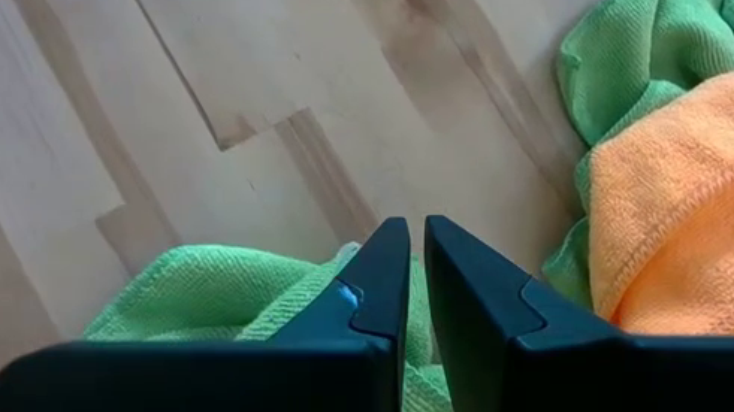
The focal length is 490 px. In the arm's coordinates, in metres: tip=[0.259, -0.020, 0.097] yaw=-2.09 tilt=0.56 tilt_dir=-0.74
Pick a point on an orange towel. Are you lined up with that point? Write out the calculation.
Orange towel: at (727, 235)
Going straight down, the gripper lands at: (370, 246)
Gap right in the image ≈ 0.131 m
Gap up in the image ≈ 0.003 m
Image right, in the arm's axes = (cos(yaw), sin(yaw)) = (cos(-2.09), sin(-2.09)) = (-0.496, -0.868)
Image up, in the arm's axes = (-sin(yaw), cos(yaw)) = (0.868, -0.496)
Move = gap right × image right + gap up × image up = 0.131 × (-0.496, -0.868) + 0.003 × (0.868, -0.496) = (-0.062, -0.115) m
Target = tip + move = (0.259, -0.020) + (-0.062, -0.115) = (0.197, -0.135) m
Length of the move = √((-0.062)² + (-0.115)²) = 0.131 m
Lined up (within 0.02 m)? 0.131 ≥ 0.02, so no
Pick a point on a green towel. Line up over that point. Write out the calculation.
Green towel: at (683, 27)
Going straight down, the gripper lands at: (370, 246)
Gap right in the image ≈ 0.160 m
Gap up in the image ≈ 0.110 m
Image right, in the arm's axes = (cos(yaw), sin(yaw)) = (cos(-2.09), sin(-2.09)) = (-0.496, -0.868)
Image up, in the arm's axes = (-sin(yaw), cos(yaw)) = (0.868, -0.496)
Move = gap right × image right + gap up × image up = 0.160 × (-0.496, -0.868) + 0.110 × (0.868, -0.496) = (0.016, -0.193) m
Target = tip + move = (0.259, -0.020) + (0.016, -0.193) = (0.275, -0.213) m
Length of the move = √(0.016² + (-0.193)²) = 0.194 m
Already lined up (within 0.02 m)? 0.194 ≥ 0.02, so no
